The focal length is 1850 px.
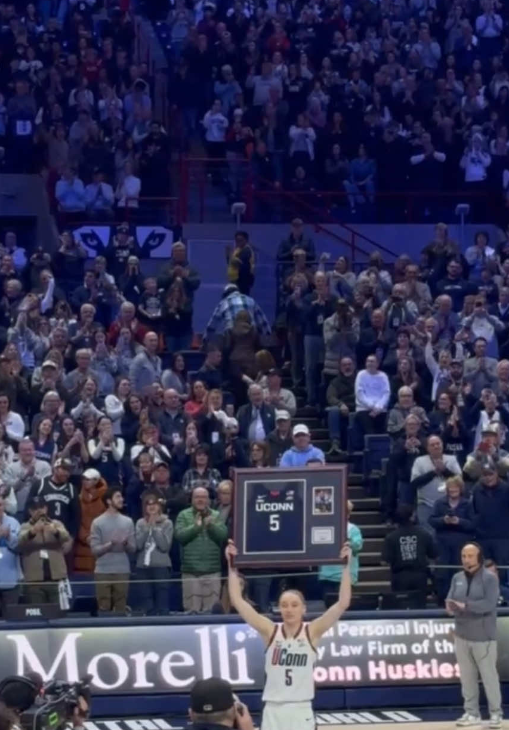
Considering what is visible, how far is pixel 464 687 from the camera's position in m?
18.8

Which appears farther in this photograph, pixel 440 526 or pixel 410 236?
pixel 410 236

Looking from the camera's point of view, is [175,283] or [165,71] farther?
[165,71]

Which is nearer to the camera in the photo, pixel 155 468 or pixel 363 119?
pixel 155 468

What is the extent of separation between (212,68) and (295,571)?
13.2m

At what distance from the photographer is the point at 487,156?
1241 inches

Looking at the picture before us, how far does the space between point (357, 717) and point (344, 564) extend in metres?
5.90

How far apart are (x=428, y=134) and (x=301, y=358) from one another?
6743 millimetres

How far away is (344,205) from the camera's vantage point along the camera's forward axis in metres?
31.1

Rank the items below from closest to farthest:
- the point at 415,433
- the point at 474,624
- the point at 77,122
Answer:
the point at 474,624
the point at 415,433
the point at 77,122

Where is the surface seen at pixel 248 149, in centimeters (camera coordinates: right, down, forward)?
(-10, -355, 3055)

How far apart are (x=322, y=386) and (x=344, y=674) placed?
6602 millimetres

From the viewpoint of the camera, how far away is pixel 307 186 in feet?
101

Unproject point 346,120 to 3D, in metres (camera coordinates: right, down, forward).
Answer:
(1.54, -4.08, 30.97)

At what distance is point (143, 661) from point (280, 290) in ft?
30.9

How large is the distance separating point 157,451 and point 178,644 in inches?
118

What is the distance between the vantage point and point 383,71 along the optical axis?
31878 millimetres

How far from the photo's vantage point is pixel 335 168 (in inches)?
1207

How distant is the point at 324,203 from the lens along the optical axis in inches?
1218

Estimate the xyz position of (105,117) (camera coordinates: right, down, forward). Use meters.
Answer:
(-2.40, -3.99, 29.94)

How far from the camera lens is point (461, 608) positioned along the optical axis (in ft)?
61.8

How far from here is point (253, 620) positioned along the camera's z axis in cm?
1328

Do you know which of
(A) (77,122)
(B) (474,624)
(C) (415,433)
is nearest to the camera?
(B) (474,624)
